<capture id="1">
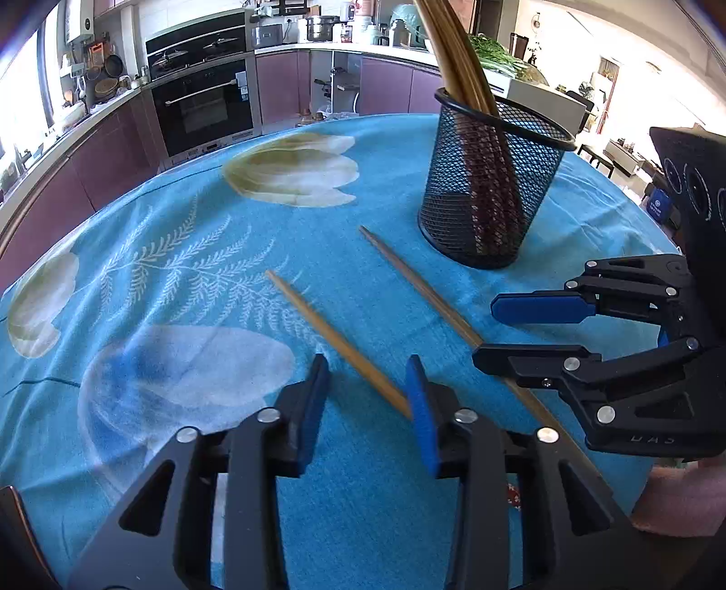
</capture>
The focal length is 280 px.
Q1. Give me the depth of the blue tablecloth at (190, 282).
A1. 15.1 centimeters

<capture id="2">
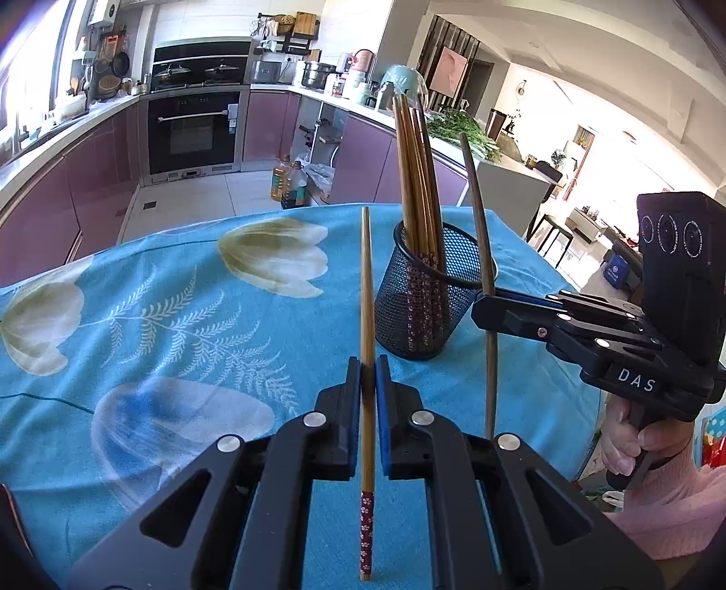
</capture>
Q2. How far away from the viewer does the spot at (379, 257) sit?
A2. 34.0 centimeters

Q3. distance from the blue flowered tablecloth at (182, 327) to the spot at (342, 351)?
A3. 14.2 centimeters

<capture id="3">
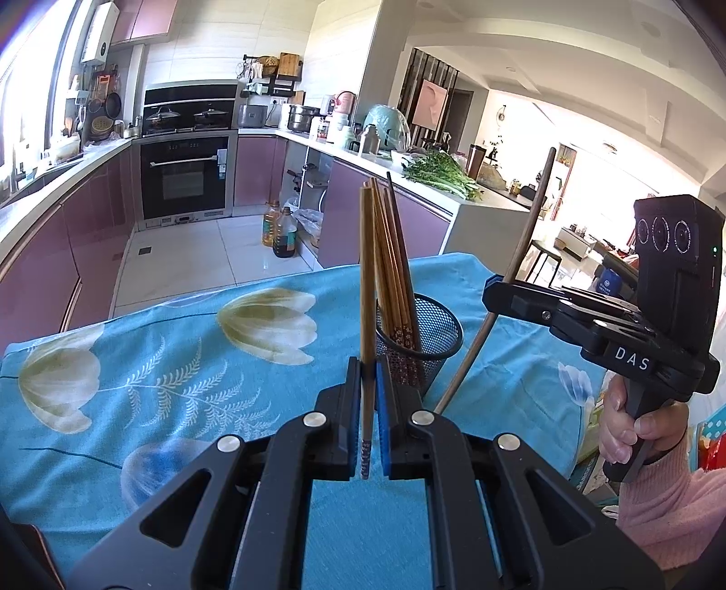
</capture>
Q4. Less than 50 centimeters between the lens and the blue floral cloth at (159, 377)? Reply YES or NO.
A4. YES

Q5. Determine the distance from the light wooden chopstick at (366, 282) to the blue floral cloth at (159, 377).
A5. 24.7 centimeters

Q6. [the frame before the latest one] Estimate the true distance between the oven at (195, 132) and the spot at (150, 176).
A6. 51.5 centimeters

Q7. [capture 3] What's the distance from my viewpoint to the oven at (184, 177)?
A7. 174.9 centimeters

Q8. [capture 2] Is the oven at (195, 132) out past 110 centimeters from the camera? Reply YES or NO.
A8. YES

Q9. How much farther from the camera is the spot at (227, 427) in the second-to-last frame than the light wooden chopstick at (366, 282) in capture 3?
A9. 3.1 centimeters

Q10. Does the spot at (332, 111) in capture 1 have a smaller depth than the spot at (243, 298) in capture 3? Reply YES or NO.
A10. NO

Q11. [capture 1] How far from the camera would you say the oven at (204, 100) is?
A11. 146.4 centimeters

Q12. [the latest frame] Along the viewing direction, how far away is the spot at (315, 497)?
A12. 18.2 centimeters

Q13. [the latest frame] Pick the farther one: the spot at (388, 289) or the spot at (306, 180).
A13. the spot at (306, 180)

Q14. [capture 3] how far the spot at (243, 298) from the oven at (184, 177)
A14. 212.9 centimeters

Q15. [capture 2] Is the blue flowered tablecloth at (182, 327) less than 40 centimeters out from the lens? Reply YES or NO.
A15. YES

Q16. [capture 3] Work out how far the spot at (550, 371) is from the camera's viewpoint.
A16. 36.1 centimeters

